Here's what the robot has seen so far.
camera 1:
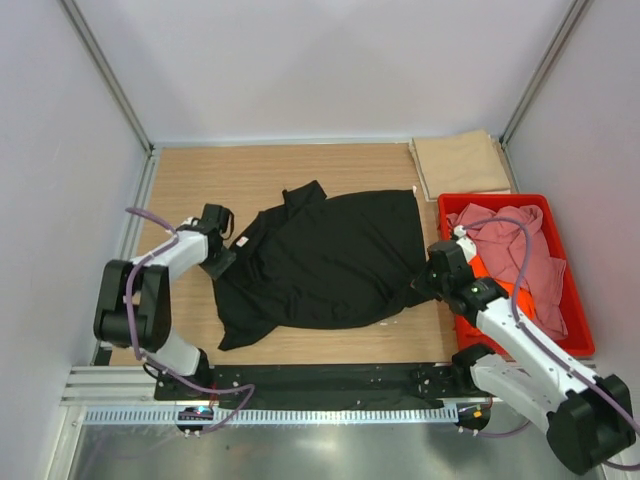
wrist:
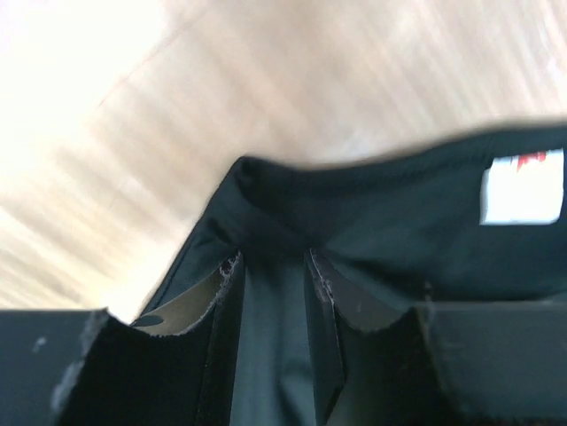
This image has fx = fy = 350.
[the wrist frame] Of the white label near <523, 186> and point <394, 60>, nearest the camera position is point <394, 60>.
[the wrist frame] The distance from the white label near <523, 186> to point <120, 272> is 174 mm.
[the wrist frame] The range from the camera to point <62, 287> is 152 mm.
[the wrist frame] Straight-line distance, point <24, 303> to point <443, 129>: 194 mm.
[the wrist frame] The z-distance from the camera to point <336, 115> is 128 mm.
